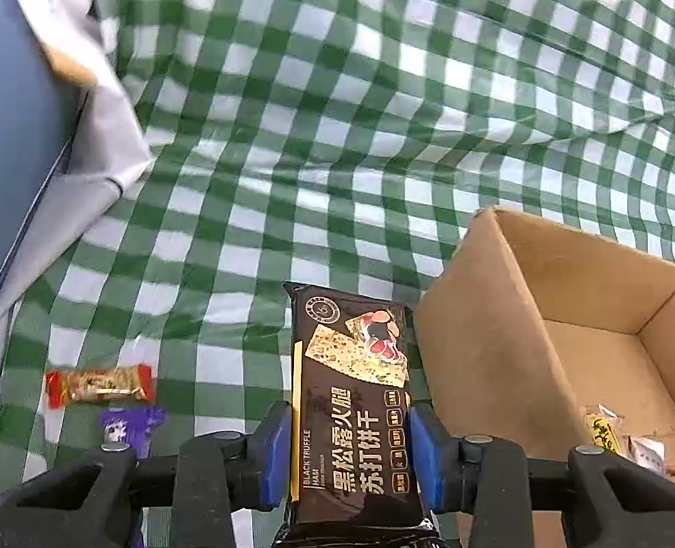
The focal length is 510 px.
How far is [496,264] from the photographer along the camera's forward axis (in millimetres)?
333

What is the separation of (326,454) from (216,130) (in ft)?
1.527

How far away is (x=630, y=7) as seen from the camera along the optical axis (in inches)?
21.07

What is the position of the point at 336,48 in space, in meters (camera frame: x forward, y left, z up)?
(0.477, 0.002, 0.226)

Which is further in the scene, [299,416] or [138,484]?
[299,416]

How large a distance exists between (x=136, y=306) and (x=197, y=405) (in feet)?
0.305

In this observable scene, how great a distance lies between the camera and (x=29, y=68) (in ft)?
1.011

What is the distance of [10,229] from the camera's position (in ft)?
1.012

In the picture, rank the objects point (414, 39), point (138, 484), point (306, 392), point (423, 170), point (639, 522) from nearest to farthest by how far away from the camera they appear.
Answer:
point (639, 522) < point (138, 484) < point (306, 392) < point (414, 39) < point (423, 170)

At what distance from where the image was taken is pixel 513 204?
0.606 meters

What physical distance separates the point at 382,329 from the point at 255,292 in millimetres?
246

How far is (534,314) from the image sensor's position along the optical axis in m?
0.283

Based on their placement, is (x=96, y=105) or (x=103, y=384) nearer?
(x=103, y=384)

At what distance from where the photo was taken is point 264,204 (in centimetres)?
49.1

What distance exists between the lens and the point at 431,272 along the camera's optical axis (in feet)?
1.645

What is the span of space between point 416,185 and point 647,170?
1.231 ft

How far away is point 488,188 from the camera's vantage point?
60.7cm

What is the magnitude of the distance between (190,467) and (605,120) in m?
0.677

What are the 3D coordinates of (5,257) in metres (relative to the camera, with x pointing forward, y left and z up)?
(0.303, 0.233, 0.013)

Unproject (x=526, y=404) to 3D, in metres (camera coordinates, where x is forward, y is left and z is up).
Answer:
(0.270, -0.108, -0.074)

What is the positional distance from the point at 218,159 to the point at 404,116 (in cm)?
20.4

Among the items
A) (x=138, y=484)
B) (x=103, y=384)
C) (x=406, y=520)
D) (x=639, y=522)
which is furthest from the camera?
(x=103, y=384)

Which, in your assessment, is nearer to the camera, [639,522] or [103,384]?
[639,522]
